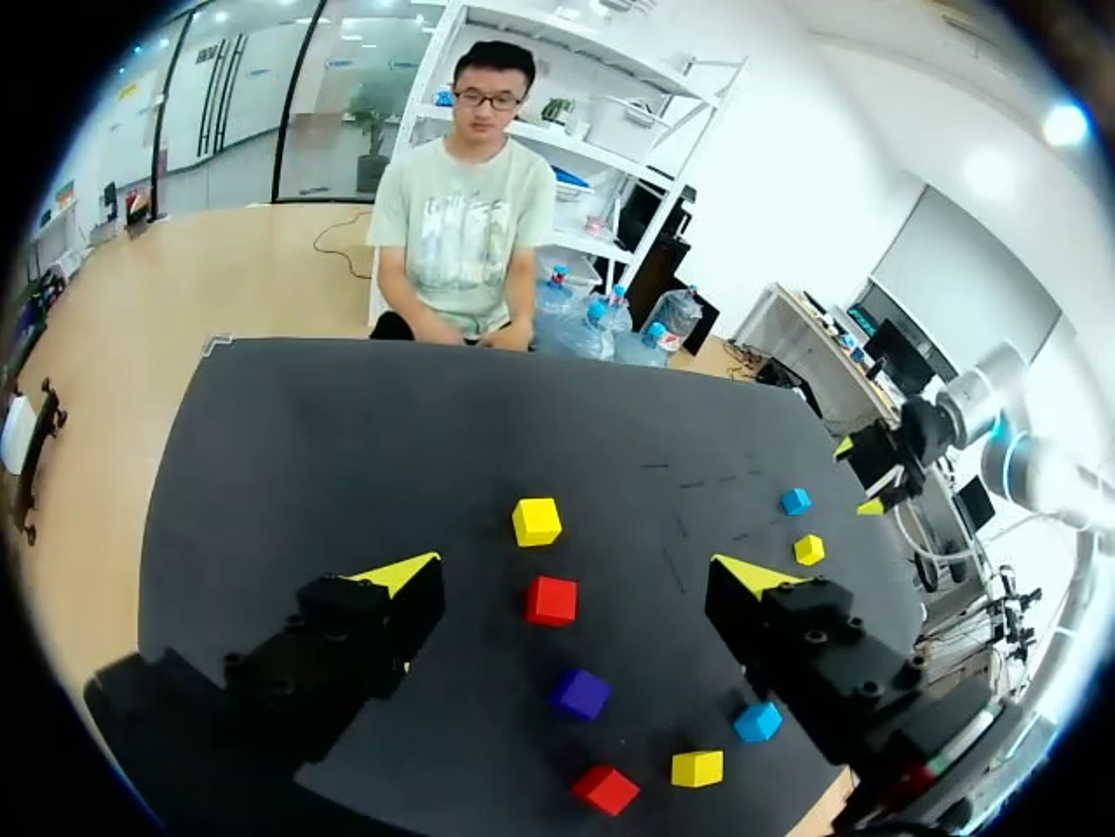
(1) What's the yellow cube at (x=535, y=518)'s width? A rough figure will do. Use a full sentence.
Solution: Edge to edge, the yellow cube at (x=535, y=518) spans 4 centimeters.
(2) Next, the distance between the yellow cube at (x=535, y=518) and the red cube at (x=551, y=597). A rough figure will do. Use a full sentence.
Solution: In the real scene, the yellow cube at (x=535, y=518) and the red cube at (x=551, y=597) are separated by 7 centimeters, point to point.
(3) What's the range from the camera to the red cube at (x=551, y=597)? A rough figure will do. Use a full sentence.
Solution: The range from the camera to the red cube at (x=551, y=597) is 25 centimeters.
